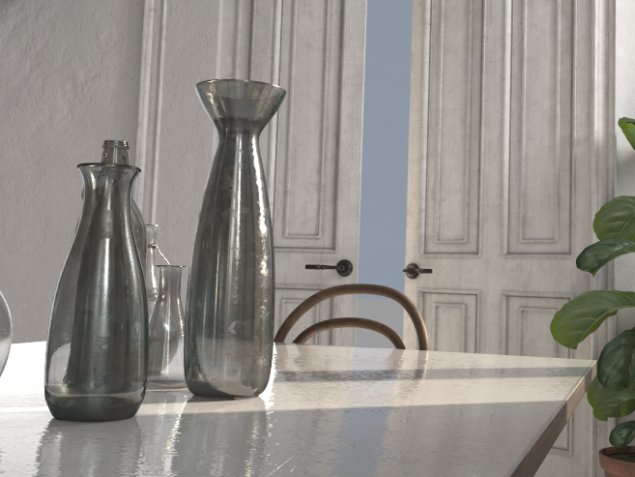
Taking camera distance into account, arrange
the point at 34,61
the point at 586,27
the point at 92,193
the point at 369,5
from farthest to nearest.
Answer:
the point at 369,5
the point at 34,61
the point at 586,27
the point at 92,193

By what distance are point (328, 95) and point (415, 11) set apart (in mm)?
715

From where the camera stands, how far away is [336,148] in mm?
4156

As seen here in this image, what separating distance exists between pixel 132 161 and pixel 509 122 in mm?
1950

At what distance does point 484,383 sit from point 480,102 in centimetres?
305

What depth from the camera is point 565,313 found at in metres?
3.44

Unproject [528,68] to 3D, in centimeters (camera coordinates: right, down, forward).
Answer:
(99, -80, 396)

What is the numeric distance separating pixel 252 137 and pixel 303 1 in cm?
337

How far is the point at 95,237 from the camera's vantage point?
87cm

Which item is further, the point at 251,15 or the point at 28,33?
the point at 28,33

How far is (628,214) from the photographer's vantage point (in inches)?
134

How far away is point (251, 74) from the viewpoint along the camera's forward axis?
432 cm

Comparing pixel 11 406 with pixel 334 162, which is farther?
pixel 334 162

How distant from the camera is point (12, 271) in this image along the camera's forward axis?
476 centimetres

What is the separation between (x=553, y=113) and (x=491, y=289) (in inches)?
34.2

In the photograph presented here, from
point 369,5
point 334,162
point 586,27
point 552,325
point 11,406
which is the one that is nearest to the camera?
point 11,406

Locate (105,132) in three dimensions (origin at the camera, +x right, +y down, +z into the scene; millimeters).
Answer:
(-1118, -565, 4599)

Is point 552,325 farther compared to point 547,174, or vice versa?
point 547,174

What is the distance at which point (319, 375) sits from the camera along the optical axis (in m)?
1.31

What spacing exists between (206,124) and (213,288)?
3.44 m

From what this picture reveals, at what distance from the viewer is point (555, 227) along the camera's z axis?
3.80m

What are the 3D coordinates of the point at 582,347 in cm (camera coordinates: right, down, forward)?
(115, 47, 367)

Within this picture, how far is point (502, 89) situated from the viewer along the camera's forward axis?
4031mm
